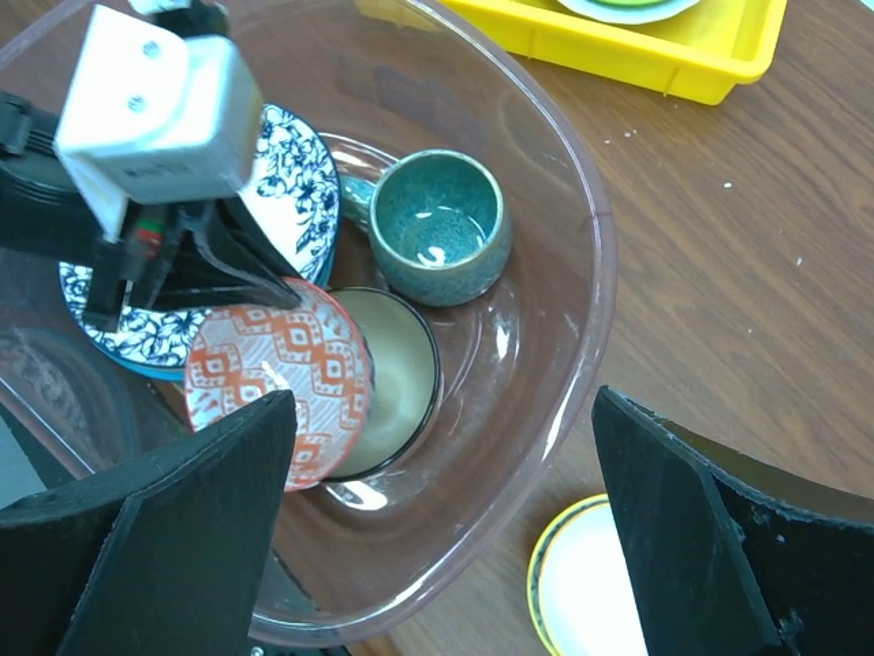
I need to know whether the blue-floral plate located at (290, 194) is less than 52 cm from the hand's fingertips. yep
